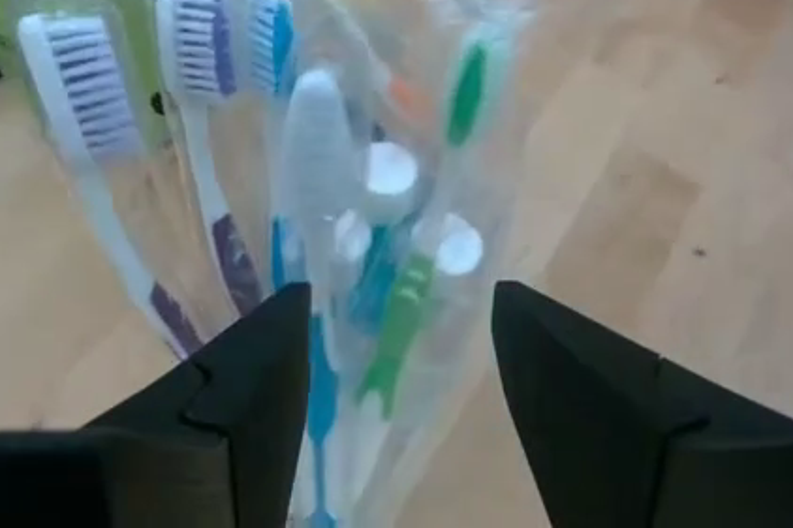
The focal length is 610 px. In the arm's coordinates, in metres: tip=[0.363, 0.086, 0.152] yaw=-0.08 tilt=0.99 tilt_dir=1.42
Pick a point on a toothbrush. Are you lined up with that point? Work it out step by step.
Toothbrush: at (72, 61)
Where the gripper would land, going straight down: (348, 427)
Offset right in the picture ≈ -0.062 m
Offset up in the picture ≈ 0.036 m
Picture right, in the arm's axes = (cos(yaw), sin(yaw)) = (cos(-0.08), sin(-0.08)) = (0.997, -0.080)
Picture up, in the arm's axes = (-sin(yaw), cos(yaw)) = (0.080, 0.997)
Move = offset right × picture right + offset up × picture up = -0.062 × (0.997, -0.080) + 0.036 × (0.080, 0.997) = (-0.059, 0.041) m
New position = tip + move = (0.363, 0.086) + (-0.059, 0.041) = (0.304, 0.127) m
Distance to move = √((-0.059)² + 0.041²) = 0.072 m
Lined up (within 0.02 m)? 0.072 ≥ 0.02, so no
